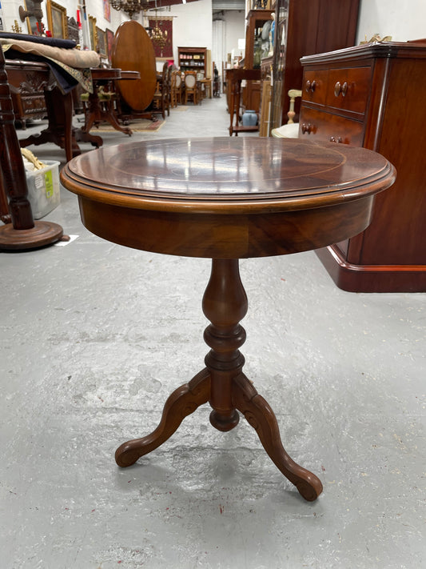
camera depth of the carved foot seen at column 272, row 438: 1131mm
